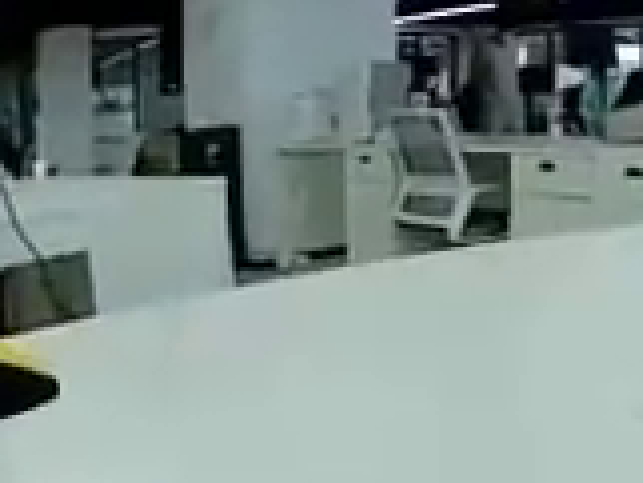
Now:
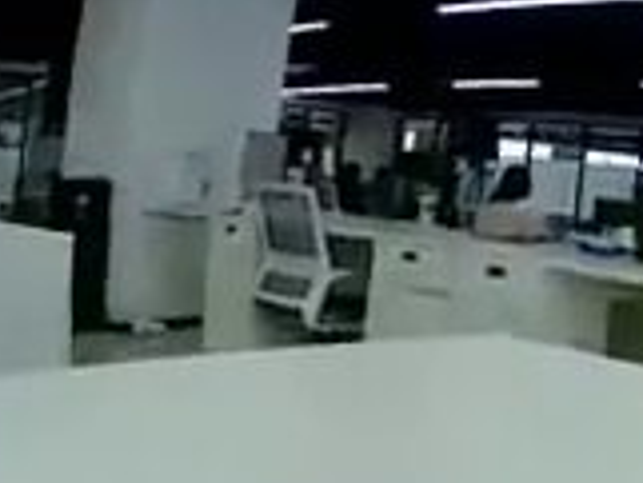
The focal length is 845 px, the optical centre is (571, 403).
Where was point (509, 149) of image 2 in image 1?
[626, 55]
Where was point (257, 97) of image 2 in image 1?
[372, 29]
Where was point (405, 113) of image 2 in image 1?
[517, 30]
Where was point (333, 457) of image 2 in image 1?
[564, 315]
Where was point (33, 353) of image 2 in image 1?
[198, 292]
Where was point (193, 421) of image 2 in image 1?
[433, 301]
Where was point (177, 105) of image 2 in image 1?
[294, 47]
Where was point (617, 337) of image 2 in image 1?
out of view
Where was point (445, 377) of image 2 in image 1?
[631, 255]
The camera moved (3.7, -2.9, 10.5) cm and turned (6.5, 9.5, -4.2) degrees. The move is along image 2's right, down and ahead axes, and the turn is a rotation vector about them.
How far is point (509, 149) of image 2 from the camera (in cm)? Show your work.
Same point in image 1: (626, 55)
Lens distortion: too large to triangulate
Depth ~ 506.0 cm
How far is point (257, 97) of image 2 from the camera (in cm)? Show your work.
Same point in image 1: (372, 29)
Lens distortion: too large to triangulate
Depth ~ 455.9 cm
